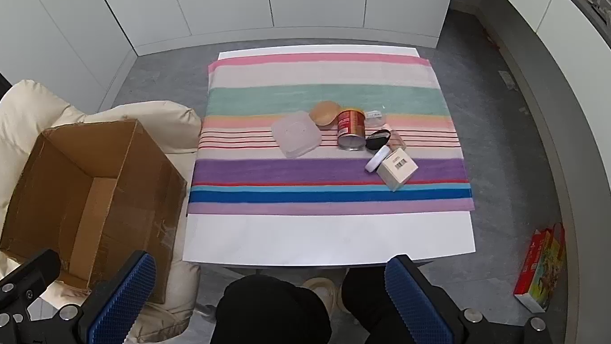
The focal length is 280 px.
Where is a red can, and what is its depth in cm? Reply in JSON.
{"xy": [350, 120], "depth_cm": 48.6}
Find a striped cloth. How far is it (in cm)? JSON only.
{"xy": [243, 174], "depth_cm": 52.6}
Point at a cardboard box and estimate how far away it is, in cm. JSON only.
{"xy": [96, 195], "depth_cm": 60.1}
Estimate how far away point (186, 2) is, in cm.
117.2
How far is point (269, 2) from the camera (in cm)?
116.0
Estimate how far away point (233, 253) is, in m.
0.465
